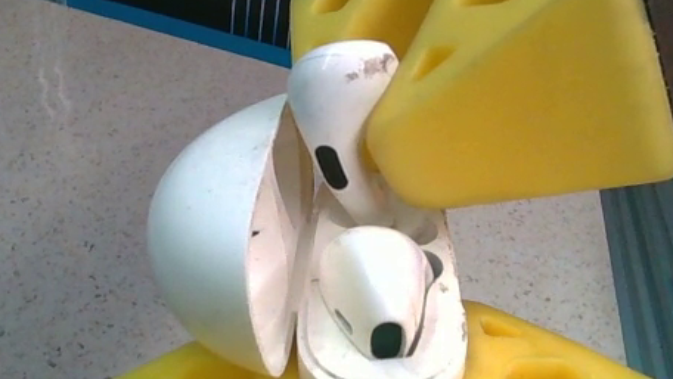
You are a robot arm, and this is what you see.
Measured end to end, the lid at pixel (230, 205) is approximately 30 millimetres.
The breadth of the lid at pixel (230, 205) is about 18 millimetres.
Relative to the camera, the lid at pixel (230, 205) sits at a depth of 61 millimetres.
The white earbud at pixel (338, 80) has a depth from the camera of 74 millimetres.
